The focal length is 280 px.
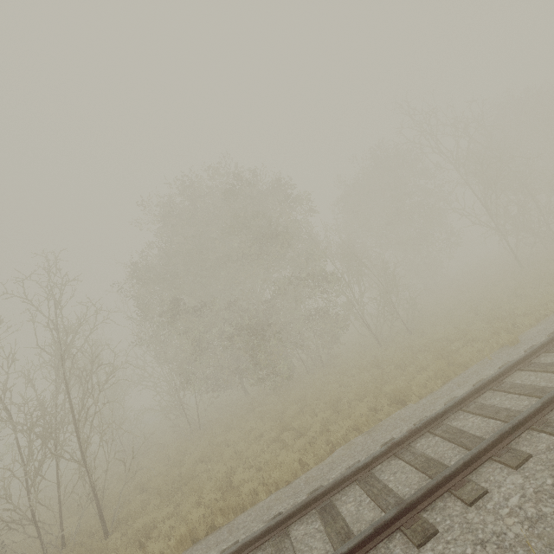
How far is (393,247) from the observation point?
31.2 metres

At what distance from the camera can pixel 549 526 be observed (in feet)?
11.6

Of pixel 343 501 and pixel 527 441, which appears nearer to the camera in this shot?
pixel 527 441

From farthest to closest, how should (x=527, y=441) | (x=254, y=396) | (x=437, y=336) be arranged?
(x=254, y=396)
(x=437, y=336)
(x=527, y=441)

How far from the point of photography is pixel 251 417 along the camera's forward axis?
14.8m

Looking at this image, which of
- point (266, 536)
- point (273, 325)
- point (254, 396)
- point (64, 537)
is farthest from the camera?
point (254, 396)

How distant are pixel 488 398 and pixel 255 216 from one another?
13137 mm

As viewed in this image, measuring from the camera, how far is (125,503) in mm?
11188

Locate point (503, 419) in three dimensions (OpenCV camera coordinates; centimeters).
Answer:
(445, 280, 545)

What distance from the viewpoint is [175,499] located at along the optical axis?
986 cm

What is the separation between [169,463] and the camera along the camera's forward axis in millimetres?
13719

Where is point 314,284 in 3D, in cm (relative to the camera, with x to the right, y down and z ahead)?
(252, 49, 1853)

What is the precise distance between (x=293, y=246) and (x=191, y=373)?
1011 centimetres

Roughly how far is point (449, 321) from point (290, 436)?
10.3 m

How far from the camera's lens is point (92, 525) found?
10.5 m

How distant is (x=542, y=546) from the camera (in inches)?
132

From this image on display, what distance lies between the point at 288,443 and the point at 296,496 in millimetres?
3922

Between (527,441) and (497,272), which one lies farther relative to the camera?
(497,272)

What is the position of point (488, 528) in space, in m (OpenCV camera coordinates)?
(2.85, 3.38, 3.73)

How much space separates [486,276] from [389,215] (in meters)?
9.17

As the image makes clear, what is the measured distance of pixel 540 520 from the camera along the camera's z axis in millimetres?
3635

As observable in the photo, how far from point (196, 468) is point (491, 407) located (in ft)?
35.2

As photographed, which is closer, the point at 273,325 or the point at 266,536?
the point at 266,536
